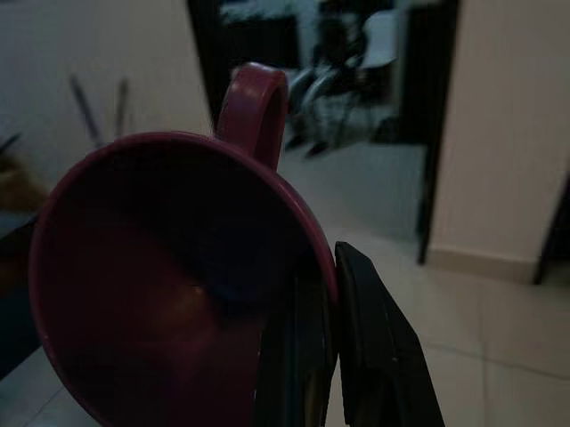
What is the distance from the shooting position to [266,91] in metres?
0.10

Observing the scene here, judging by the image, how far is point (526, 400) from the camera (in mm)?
859

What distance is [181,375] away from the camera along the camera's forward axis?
12.3 cm

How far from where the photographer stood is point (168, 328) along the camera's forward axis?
0.13 m

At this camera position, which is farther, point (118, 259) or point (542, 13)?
point (542, 13)

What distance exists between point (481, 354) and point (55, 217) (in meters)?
1.13

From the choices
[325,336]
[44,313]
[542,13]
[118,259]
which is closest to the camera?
[325,336]

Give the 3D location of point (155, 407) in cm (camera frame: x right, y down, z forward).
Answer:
(-3.8, 5.9, 10.5)

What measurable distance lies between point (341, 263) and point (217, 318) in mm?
76

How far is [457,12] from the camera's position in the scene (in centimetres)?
86.8

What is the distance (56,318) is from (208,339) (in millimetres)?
56

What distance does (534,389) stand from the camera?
2.885ft

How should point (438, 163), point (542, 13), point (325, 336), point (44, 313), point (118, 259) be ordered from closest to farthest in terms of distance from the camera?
1. point (325, 336)
2. point (44, 313)
3. point (118, 259)
4. point (542, 13)
5. point (438, 163)

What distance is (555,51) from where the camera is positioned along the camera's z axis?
840 millimetres

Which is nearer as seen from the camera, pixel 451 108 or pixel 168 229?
pixel 168 229

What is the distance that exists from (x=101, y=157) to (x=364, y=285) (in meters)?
0.07

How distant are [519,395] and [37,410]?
1.24 metres

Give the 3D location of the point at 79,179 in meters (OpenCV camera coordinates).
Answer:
(-0.049, -0.007, 0.086)

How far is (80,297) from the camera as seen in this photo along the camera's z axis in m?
0.10

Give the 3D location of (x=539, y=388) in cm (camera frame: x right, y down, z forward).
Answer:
(62.5, 44.5, 88.0)

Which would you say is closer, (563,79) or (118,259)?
(118,259)

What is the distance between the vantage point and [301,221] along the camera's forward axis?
8.0 cm

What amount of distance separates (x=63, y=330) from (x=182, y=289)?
0.158 ft
